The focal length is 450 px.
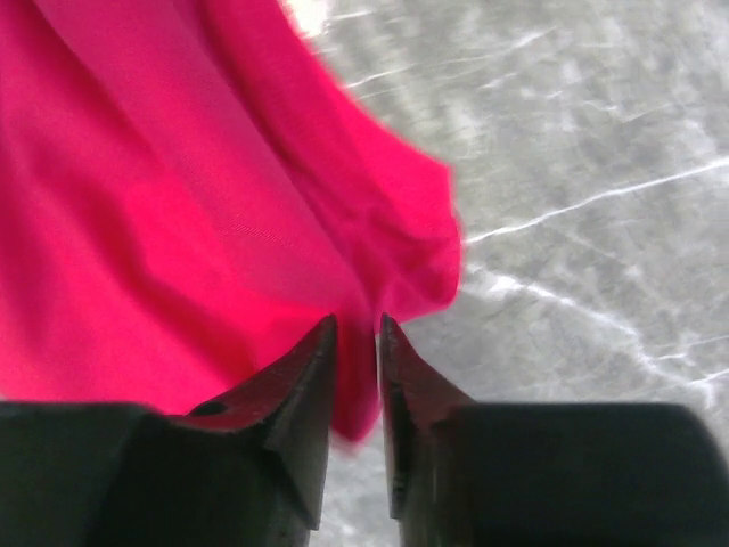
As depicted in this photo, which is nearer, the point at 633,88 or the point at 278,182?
the point at 278,182

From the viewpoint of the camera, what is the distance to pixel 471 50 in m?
0.179

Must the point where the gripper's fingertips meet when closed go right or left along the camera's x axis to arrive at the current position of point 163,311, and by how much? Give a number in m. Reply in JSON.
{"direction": "left", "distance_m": 0.077}

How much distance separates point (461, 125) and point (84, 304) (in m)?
0.167

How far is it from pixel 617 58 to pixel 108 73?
7.70 inches

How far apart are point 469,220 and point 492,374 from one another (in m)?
0.083

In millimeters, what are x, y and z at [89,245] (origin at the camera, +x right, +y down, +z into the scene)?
(-107, -10, 167)

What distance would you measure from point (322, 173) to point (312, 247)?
0.102 feet

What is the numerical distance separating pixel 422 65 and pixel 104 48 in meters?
0.114

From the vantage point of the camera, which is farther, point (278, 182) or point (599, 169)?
point (599, 169)

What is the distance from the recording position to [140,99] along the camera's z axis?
0.152m

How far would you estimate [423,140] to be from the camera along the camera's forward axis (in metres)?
0.189

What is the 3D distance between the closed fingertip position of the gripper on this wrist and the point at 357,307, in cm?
2.8

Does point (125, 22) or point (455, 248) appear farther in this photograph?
point (455, 248)

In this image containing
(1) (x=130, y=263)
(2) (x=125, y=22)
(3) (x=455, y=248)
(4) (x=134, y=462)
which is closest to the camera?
(4) (x=134, y=462)

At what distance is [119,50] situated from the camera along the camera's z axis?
14.6 centimetres

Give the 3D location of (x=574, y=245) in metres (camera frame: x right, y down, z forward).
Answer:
(0.095, -0.012, 0.210)

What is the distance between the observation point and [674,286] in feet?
0.729

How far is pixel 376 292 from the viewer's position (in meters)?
0.188

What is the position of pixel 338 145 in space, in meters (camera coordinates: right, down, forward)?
(-0.014, -0.050, 0.177)

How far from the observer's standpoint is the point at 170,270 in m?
0.174

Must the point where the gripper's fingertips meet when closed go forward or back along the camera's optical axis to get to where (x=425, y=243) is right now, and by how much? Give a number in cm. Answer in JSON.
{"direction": "forward", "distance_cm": 4.3}

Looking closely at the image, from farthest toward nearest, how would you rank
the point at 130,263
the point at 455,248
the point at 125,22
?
1. the point at 455,248
2. the point at 130,263
3. the point at 125,22

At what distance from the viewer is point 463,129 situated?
0.189 m

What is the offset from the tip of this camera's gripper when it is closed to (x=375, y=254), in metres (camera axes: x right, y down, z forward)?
(0.006, -0.025, 0.040)

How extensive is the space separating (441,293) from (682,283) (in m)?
0.127

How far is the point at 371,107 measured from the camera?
183mm
